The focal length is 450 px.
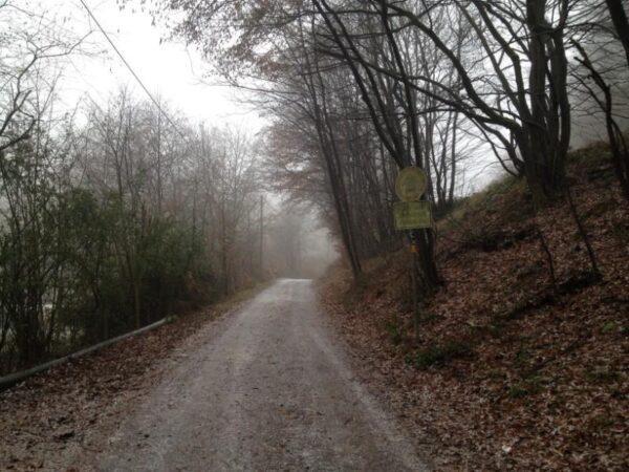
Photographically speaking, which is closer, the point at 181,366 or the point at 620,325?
the point at 620,325

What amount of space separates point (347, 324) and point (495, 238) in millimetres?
4273

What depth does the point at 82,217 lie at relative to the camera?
10086mm

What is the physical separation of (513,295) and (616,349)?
8.53 ft

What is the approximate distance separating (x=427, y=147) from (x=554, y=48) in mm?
7737

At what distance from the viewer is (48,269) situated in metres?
9.12

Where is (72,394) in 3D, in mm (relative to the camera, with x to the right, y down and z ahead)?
(-3672, 2414, 6848)

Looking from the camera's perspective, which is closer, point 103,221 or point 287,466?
point 287,466

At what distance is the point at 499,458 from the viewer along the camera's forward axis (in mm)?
4156

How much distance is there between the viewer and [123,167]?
1511cm

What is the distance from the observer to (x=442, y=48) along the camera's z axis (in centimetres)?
916

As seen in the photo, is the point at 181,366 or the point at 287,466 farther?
the point at 181,366

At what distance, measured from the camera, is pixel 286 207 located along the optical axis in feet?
98.0

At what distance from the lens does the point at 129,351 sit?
9.96 m

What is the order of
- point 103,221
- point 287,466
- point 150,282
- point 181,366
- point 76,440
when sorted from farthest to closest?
1. point 150,282
2. point 103,221
3. point 181,366
4. point 76,440
5. point 287,466

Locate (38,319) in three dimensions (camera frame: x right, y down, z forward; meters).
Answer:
(-5.71, 1.72, 9.31)

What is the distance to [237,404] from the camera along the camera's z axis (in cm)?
585

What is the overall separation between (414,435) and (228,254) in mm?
19900

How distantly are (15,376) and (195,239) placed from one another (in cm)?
1007

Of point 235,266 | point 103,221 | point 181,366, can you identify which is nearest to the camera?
point 181,366

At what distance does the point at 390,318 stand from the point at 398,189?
11.4ft

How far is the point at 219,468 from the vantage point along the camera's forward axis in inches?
166

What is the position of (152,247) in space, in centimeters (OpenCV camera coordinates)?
(-514, 35, 1430)
